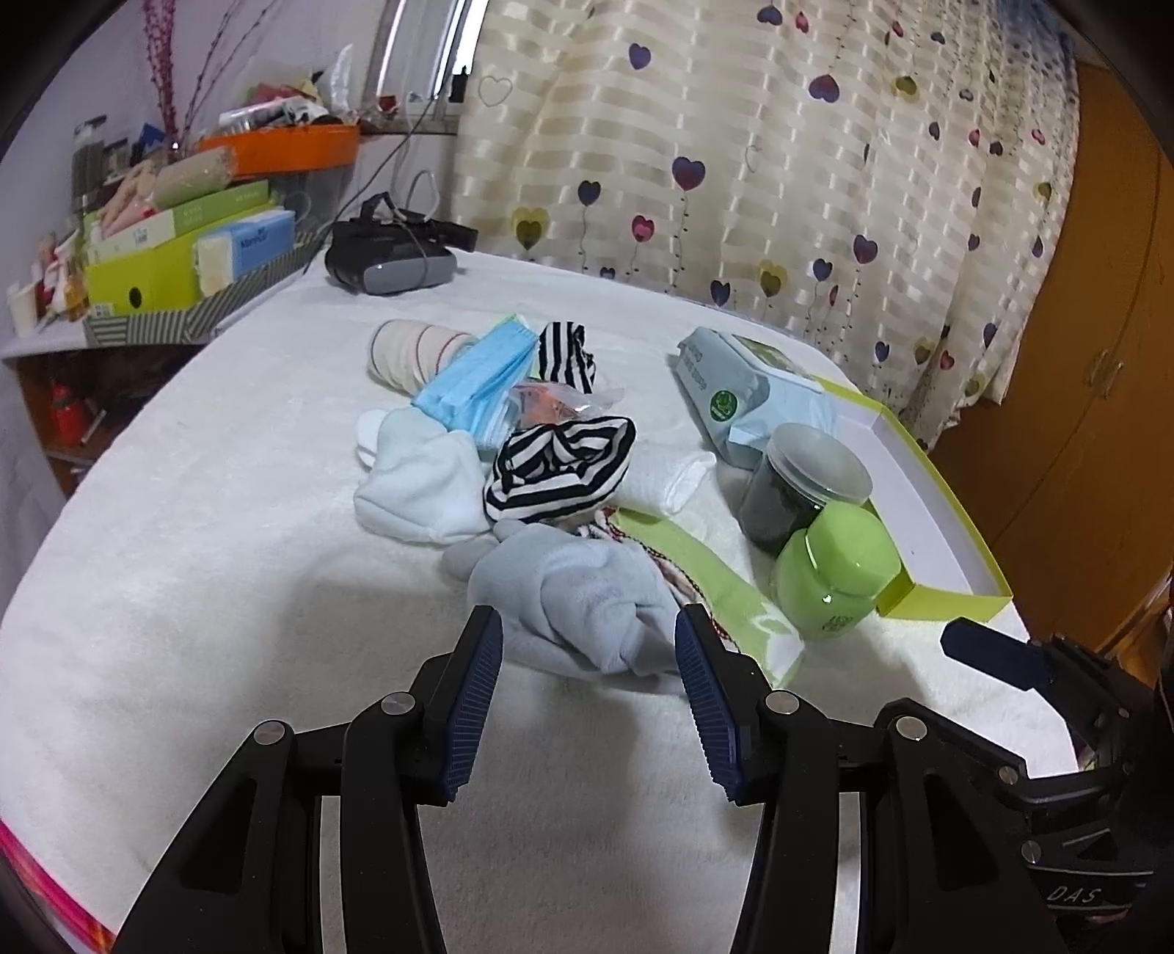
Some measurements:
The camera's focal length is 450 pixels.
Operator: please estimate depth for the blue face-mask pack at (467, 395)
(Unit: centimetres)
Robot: 23.0 centimetres
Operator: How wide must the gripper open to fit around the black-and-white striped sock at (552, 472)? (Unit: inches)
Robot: 1.5 inches
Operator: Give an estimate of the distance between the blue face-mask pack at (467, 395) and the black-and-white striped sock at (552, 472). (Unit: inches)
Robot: 3.1 inches
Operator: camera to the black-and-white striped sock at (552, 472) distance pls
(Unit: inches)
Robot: 7.3 inches
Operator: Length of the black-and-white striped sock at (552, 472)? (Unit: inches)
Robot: 2.4 inches
